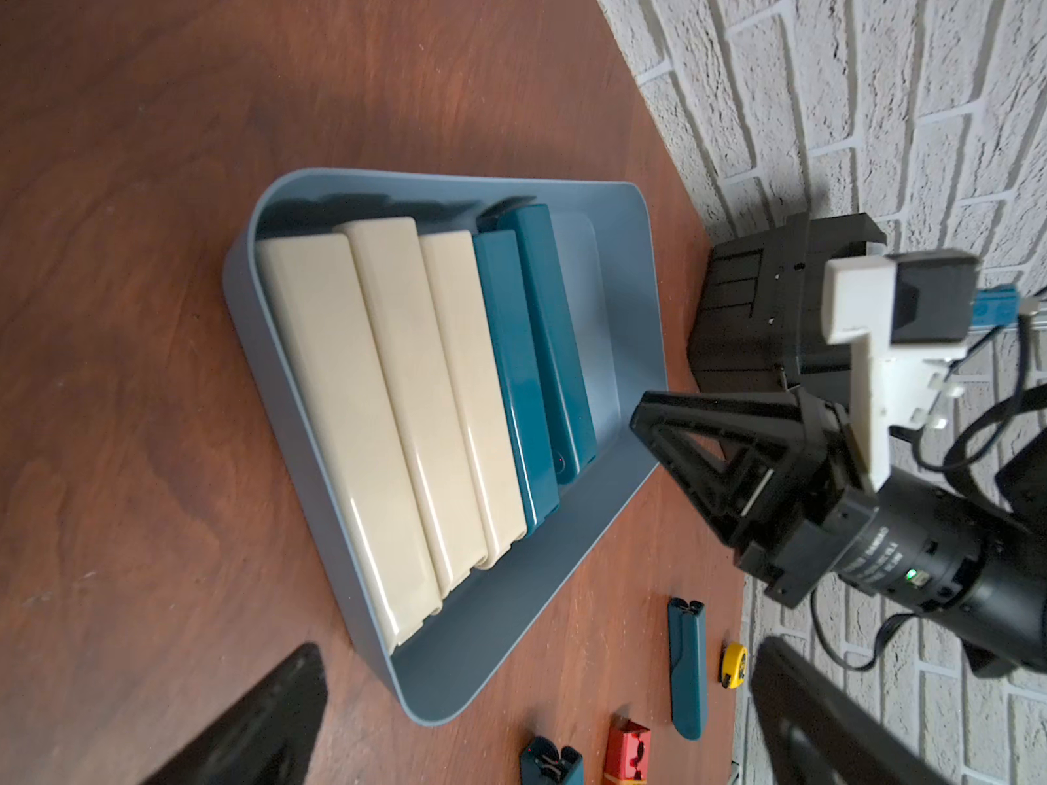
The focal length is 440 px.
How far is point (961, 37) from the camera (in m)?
0.369
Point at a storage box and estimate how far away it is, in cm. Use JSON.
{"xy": [438, 668], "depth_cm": 18.7}
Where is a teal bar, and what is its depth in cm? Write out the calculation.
Location: (495, 243)
Endpoints: (493, 232), (542, 521)
Size in pixels = sqrt((542 - 493)^2 + (521 - 232)^2) = 293 px
Actual size: about 13.4 cm
Depth = focal length * actual size / size in pixels = 440 * 13.4 / 293 = 20.1 cm
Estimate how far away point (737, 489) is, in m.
0.217
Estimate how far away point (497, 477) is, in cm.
20.3
